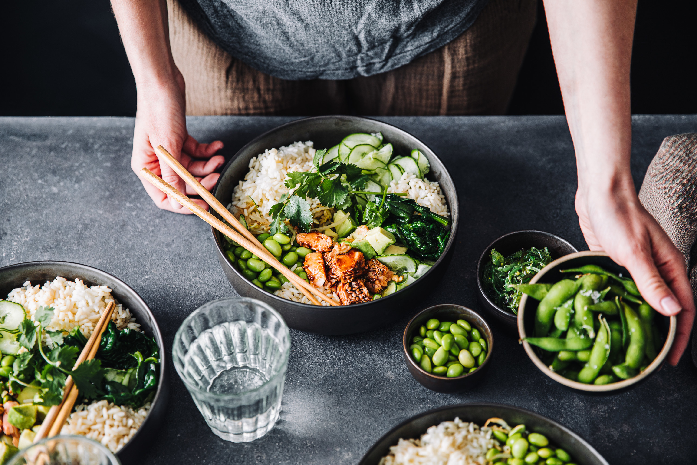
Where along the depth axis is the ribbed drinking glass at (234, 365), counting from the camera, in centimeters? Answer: 54.3
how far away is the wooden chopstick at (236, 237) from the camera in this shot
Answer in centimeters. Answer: 57.2
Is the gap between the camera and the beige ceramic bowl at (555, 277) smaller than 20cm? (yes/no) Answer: no
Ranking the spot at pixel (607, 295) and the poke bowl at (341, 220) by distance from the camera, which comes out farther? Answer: poke bowl at (341, 220)
